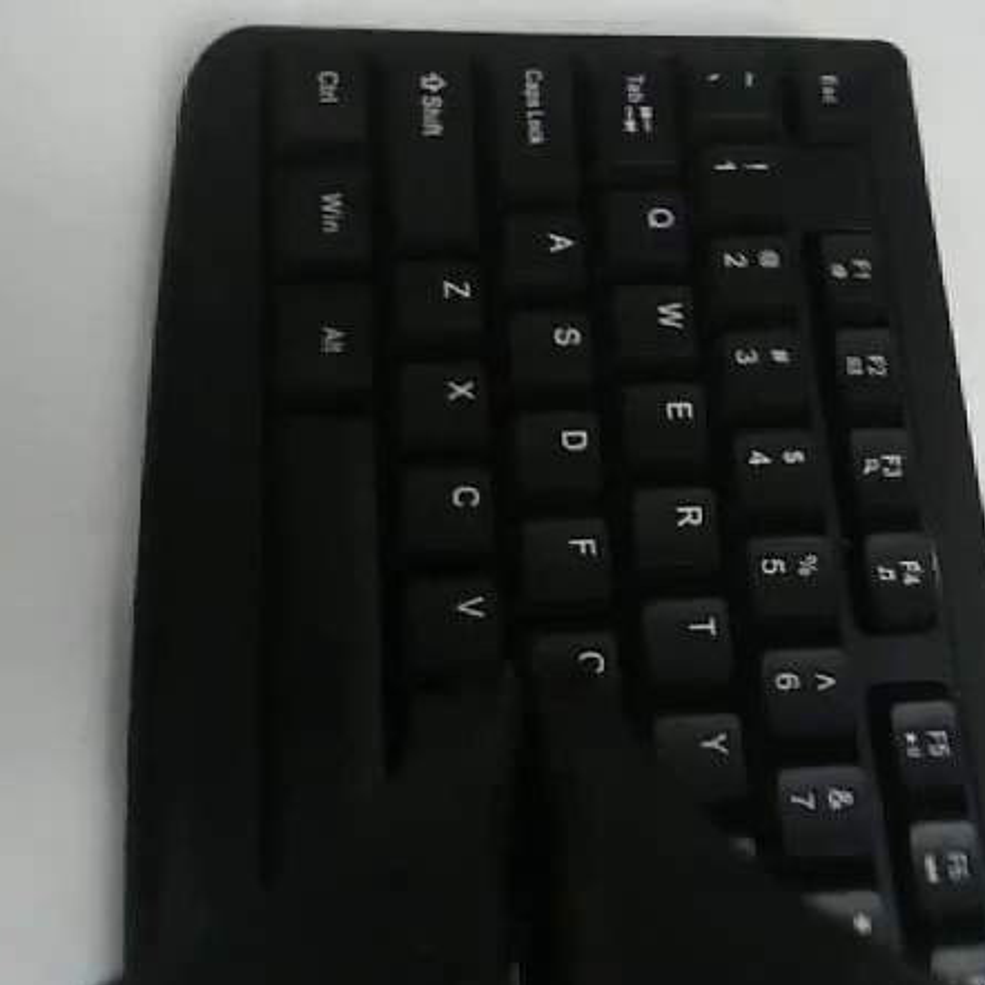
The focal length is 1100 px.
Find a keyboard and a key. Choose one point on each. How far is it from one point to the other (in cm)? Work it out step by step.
Keyboard: pixel (556, 362), depth ≈ 18.9 cm
Key: pixel (428, 94), depth ≈ 20.0 cm
Offset across the image ≈ 5.4 cm
Depth offset = 20.0 − 18.9 = 1.1 cm
Total distance = √(offset across the image² + depth offset²) = √(5.4² + 1.1²) = 5.5 cm
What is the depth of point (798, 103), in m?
0.210
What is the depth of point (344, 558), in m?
0.176
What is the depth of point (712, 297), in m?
0.196
